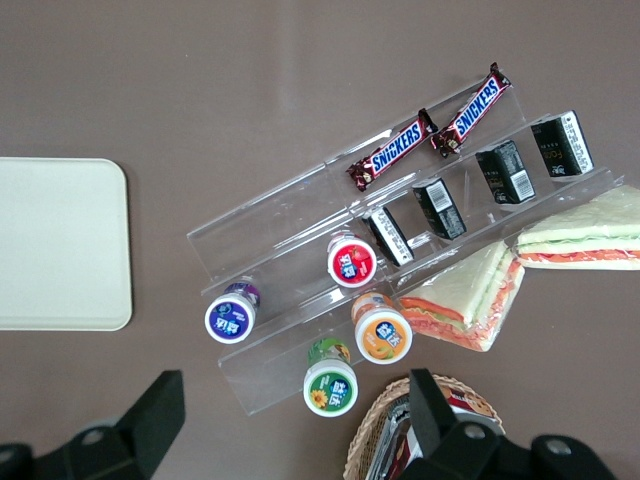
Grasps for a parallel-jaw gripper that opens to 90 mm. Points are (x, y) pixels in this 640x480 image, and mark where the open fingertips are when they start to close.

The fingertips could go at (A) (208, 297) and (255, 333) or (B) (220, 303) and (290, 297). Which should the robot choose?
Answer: A

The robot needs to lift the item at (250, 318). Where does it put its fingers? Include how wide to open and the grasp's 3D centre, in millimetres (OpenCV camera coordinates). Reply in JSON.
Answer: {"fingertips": [[209, 294], [260, 329]], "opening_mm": 75, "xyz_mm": [-108, 87, 466]}

